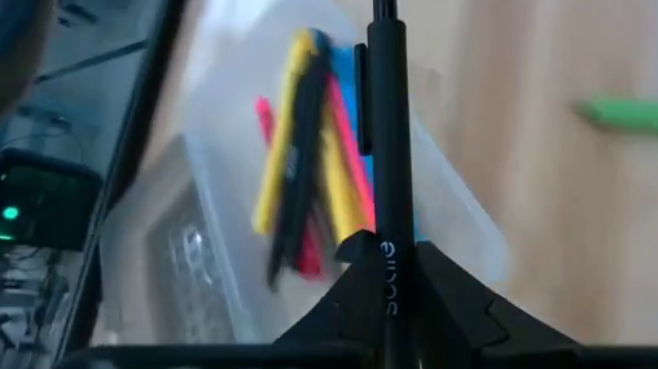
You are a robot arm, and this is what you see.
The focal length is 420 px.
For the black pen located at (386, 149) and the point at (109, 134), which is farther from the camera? point at (109, 134)
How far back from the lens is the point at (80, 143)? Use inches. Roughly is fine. 113
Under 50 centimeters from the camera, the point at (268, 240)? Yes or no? Yes
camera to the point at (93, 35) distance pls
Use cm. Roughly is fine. 321
